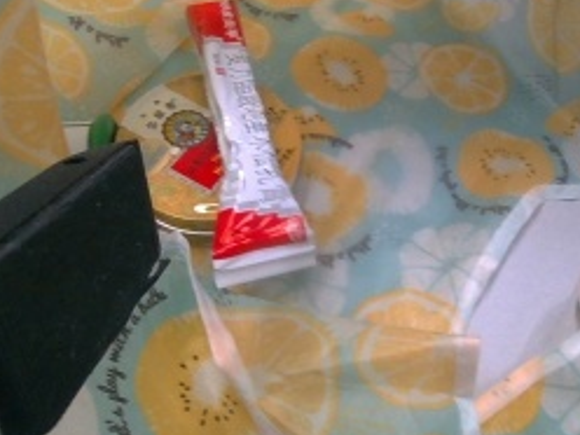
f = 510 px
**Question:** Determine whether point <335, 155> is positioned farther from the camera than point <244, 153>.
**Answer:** yes

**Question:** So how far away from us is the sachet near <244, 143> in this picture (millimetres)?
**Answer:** 179mm

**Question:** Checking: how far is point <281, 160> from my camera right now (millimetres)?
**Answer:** 201mm

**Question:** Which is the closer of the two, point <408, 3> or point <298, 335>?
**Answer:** point <298, 335>

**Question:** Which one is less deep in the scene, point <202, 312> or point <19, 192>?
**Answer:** point <19, 192>

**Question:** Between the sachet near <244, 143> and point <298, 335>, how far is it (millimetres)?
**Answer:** 67mm

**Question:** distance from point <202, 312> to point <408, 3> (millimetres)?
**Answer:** 211mm

